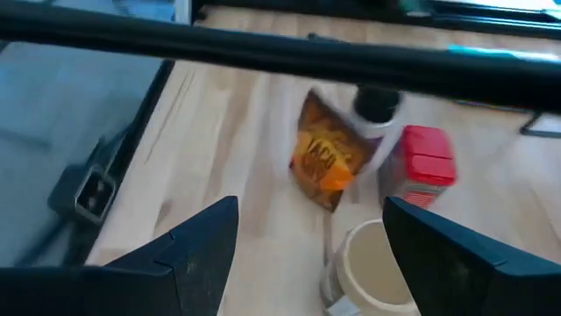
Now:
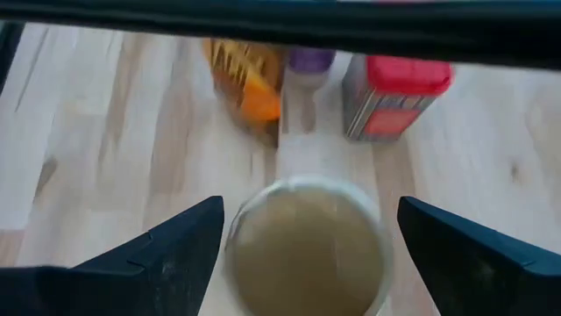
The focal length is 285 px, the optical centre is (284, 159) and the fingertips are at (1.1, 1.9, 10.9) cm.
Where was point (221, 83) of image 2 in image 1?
[308, 164]
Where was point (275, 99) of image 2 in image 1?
[349, 179]
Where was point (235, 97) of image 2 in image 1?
[317, 175]
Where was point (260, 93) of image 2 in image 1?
[340, 173]
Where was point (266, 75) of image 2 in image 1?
[349, 164]
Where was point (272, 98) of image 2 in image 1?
[347, 178]
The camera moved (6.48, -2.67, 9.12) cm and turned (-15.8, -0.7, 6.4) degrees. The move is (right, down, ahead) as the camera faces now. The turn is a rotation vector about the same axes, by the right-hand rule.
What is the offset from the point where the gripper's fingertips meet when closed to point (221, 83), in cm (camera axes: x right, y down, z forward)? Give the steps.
In image 1: (308, 164)
Lens distortion: small
Without the rotation = (308, 164) rotated by (15.8, 0.7, -6.4) degrees = (308, 81)
Shift in x = 308 - 221 = 87 px
Pixels from centre = 308 - 284 = 24 px
Depth = (focal length · move right - pixels from centre · move ahead) / shift = (285 · 6.48 - 24 · 9.12) / 87 = (1846.8 - 218.88) / 87 = 1627.92 / 87 = 18.7 cm
Right of the camera = (x - centre x) · depth / focal length = (221 - 284) · 18.7 / 285 = -4.1 cm
Down from the camera = (y - centre y) · depth / focal length = (83 - 159) · 18.7 / 285 = -5.0 cm
Offset = (right, down, depth) - fingertips = (-4.1, -5.0, 18.7) - (1.1, 1.9, 10.9) = (-5.2, -6.9, 7.8) cm
If I closed now, would that point be between the fingertips? no
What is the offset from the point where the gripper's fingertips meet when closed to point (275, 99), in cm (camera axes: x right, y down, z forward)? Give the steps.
In image 1: (349, 179)
Lens distortion: small
Without the rotation = (349, 179) rotated by (15.8, 0.7, -6.4) degrees = (352, 92)
Shift in x = 352 - 275 = 77 px
Pixels from centre = 352 - 284 = 68 px
Depth = (focal length · move right - pixels from centre · move ahead) / shift = (285 · 6.48 - 68 · 9.12) / 77 = (1846.8 - 620.16) / 77 = 1226.64 / 77 = 15.9 cm
Right of the camera = (x - centre x) · depth / focal length = (275 - 284) · 15.9 / 285 = -0.5 cm
Down from the camera = (y - centre y) · depth / focal length = (99 - 159) · 15.9 / 285 = -3.3 cm
Offset = (right, down, depth) - fingertips = (-0.5, -3.3, 15.9) - (1.1, 1.9, 10.9) = (-1.6, -5.2, 5.0) cm
If I closed now, would that point be between the fingertips? no
